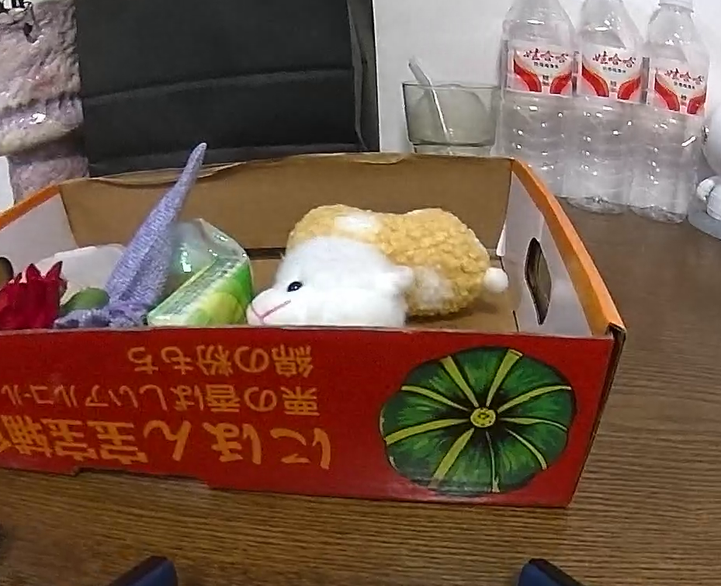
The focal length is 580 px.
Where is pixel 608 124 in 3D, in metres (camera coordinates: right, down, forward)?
(0.218, -0.161, 0.471)

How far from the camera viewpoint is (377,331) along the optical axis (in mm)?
157

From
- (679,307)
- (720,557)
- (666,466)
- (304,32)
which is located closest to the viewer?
(720,557)

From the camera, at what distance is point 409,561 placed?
167mm

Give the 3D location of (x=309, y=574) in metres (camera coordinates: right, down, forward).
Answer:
(-0.016, 0.087, 0.163)

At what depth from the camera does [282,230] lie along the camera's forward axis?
39.0cm

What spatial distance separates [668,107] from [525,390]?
1.361 ft

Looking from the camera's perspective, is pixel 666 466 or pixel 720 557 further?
pixel 666 466

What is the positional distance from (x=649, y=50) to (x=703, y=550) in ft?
1.443

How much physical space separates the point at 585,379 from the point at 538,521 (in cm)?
5.8

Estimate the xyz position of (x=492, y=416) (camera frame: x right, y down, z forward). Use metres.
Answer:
(0.039, 0.036, 0.166)

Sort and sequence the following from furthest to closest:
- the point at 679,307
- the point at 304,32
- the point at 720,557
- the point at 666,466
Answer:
1. the point at 304,32
2. the point at 679,307
3. the point at 666,466
4. the point at 720,557

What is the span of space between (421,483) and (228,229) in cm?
26.2

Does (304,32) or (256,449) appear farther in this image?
(304,32)

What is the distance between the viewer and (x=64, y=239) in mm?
394

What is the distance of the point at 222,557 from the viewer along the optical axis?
16.9 cm

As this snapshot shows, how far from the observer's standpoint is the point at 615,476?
198 millimetres

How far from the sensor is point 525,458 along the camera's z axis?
17.3 cm

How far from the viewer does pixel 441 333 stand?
0.155 m

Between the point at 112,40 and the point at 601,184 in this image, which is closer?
the point at 112,40

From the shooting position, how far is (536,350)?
0.154m

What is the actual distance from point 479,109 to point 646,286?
221 millimetres

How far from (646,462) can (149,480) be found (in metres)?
0.197
